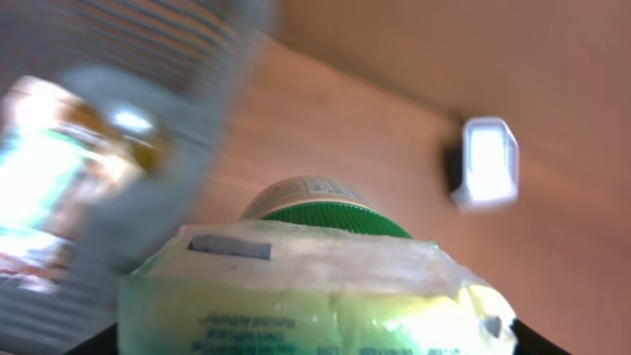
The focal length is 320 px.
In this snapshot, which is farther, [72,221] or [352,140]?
[352,140]

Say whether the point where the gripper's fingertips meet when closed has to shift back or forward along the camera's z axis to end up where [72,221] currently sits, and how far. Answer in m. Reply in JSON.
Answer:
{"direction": "forward", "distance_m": 0.283}

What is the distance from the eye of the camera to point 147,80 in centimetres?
46.2

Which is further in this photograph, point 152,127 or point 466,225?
point 466,225

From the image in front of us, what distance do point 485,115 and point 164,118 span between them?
54.7cm

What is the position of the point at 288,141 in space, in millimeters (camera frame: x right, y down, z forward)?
(-46, -61, 531)

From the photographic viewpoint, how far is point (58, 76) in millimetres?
420

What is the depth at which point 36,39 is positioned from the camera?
0.37 meters

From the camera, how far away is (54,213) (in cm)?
36.4

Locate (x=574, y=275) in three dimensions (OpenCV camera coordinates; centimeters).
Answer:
(47.8, 18.1, 58.8)

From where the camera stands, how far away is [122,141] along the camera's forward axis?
0.42 meters

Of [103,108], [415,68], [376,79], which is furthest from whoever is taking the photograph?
[376,79]

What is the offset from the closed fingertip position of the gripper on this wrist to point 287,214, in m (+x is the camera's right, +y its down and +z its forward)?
(-0.009, -0.022, 0.011)

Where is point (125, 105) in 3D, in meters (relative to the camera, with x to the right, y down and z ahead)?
(-0.273, -0.105, 0.456)

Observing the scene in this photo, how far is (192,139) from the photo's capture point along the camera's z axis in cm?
46.6

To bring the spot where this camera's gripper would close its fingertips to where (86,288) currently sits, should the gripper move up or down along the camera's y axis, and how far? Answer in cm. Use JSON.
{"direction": "down", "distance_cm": 10.0}

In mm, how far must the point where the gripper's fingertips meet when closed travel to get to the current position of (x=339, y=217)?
24

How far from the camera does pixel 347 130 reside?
563mm

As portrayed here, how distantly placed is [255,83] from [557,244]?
2.067 feet

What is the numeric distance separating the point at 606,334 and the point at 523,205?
0.26m

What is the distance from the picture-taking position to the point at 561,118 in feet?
1.74

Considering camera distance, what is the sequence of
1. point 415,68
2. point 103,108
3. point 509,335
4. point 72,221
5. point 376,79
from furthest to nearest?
point 376,79 > point 415,68 > point 103,108 > point 72,221 > point 509,335

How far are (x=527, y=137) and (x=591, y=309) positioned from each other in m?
0.33

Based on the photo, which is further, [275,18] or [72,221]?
[275,18]

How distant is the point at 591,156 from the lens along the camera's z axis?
1.928 feet

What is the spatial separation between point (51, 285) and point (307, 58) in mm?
500

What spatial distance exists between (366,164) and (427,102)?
180 mm
